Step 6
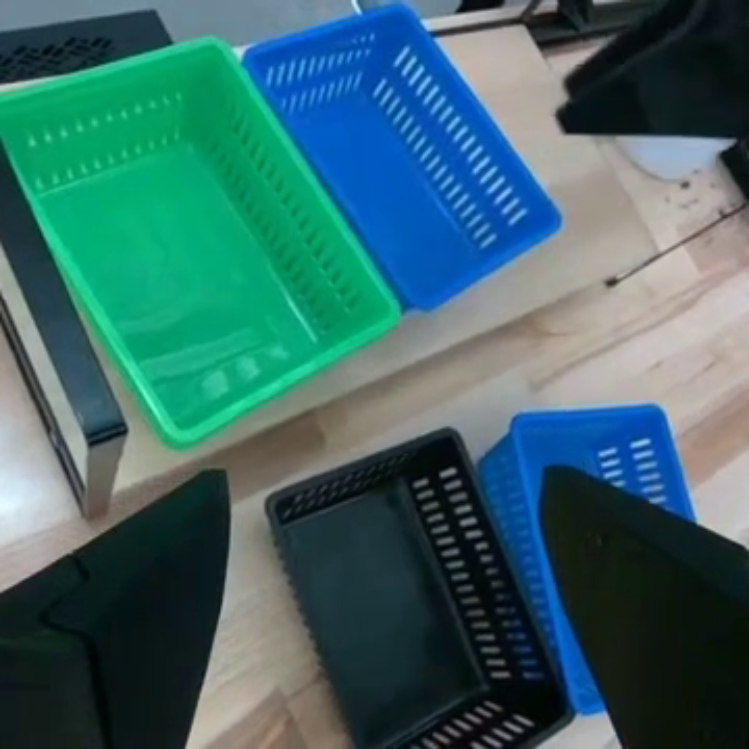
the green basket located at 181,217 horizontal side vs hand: Left
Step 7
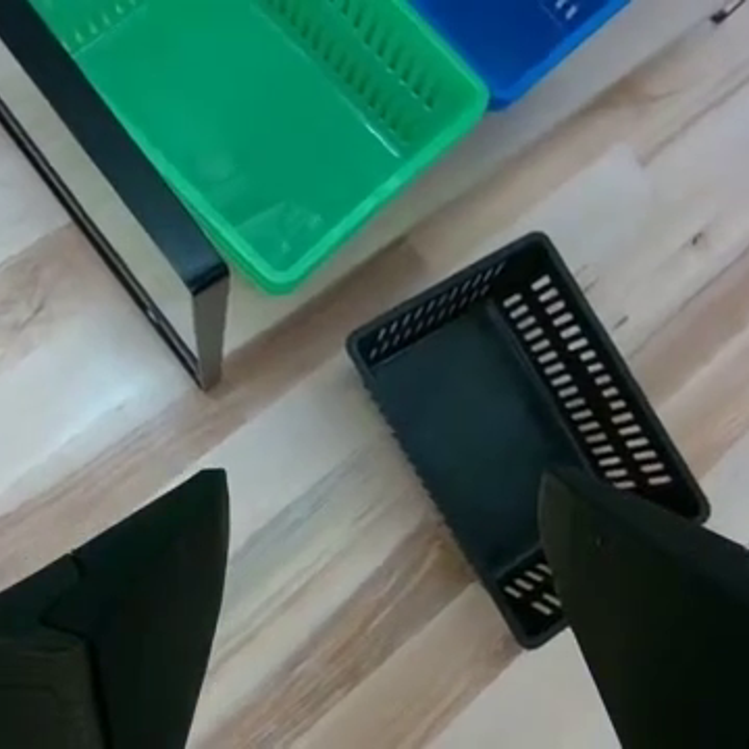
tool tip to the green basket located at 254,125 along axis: 21.8 cm
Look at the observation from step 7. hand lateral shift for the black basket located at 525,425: Right by 9.7 cm
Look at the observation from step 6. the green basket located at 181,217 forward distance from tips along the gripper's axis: 24.2 cm
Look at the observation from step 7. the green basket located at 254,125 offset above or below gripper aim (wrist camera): Up by 6.0 cm
